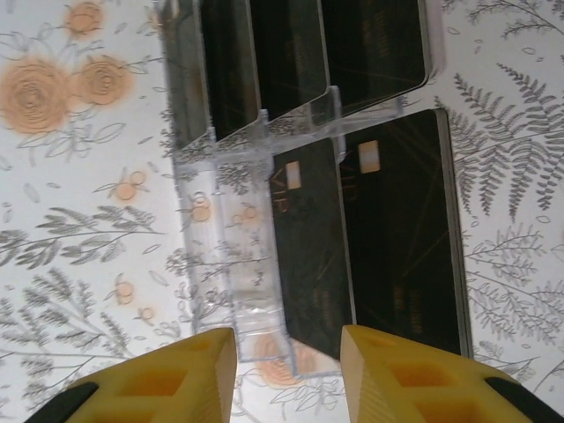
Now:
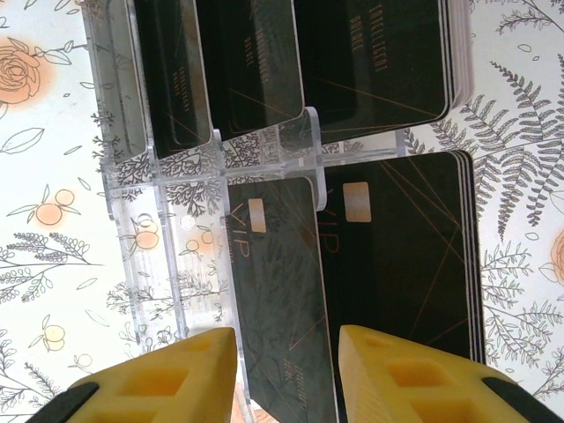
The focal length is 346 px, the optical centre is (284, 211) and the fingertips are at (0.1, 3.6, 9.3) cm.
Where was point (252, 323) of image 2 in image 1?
[289, 269]
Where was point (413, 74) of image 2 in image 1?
[405, 57]
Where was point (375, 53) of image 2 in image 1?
[380, 44]
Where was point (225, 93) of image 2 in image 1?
[269, 85]
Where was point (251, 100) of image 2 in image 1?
[289, 87]
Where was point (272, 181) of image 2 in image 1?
[305, 146]
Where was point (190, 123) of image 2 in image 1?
[243, 109]
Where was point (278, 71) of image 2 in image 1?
[311, 64]
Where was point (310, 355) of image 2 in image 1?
[333, 285]
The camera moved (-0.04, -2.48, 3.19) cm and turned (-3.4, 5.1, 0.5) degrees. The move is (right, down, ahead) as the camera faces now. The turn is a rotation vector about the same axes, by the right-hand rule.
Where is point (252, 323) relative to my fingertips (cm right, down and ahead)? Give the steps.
Match in image 1: (289, 269)
Lens distortion: small
Corrected for the turn = (289, 269) rotated by (3.4, -5.1, -0.5) degrees = (259, 248)
Parallax in y = 248 - 323 = -75 px
Pixels from centre = 248 - 211 = 37 px
Depth = (focal length * move down - pixels from centre * move ahead) / parallax = (346 * (-2.48) - 37 * 3.19) / (-75) = (-858.08 - 118.03) / (-75) = -976.11 / (-75) = 13.0 cm
Right of the camera = (x - centre x) * depth / focal length = (252 - 284) * 13.0 / 346 = -1.2 cm
Down from the camera = (y - centre y) * depth / focal length = (323 - 211) * 13.0 / 346 = 4.2 cm
Offset = (right, down, depth) - fingertips = (-1.2, 4.2, 13.0) - (0.1, 3.6, 9.3) = (-1.3, 0.6, 3.7) cm
Between the fingers? no
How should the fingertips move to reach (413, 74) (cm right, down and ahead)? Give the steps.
Match in image 1: (405, 57)
Lens distortion: small
Corrected for the turn = (405, 57) rotated by (3.4, -5.1, -0.5) degrees = (373, 35)
Parallax in x = 373 - 413 = -40 px
Pixels from centre = 373 - 284 = 89 px
Depth = (focal length * move right - pixels from centre * move ahead) / parallax = (346 * (-0.04) - 89 * 3.19) / (-40) = (-13.84 - 283.91) / (-40) = -297.75 / (-40) = 7.4 cm
Right of the camera = (x - centre x) * depth / focal length = (413 - 284) * 7.4 / 346 = 2.8 cm
Down from the camera = (y - centre y) * depth / focal length = (74 - 211) * 7.4 / 346 = -2.9 cm
Offset = (right, down, depth) - fingertips = (2.8, -2.9, 7.4) - (0.1, 3.6, 9.3) = (2.7, -6.5, -1.9) cm
Between the fingers? no
